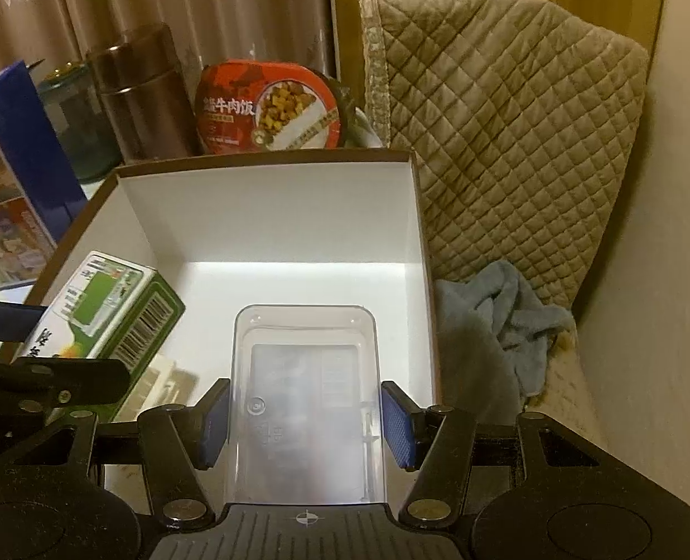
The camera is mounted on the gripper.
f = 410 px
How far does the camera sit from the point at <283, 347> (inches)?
5.5in
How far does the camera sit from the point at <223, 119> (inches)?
18.5in
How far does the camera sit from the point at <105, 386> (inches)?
5.2in
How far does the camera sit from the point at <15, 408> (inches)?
3.2in
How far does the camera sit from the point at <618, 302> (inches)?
26.0in
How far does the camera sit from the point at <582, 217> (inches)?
22.8in
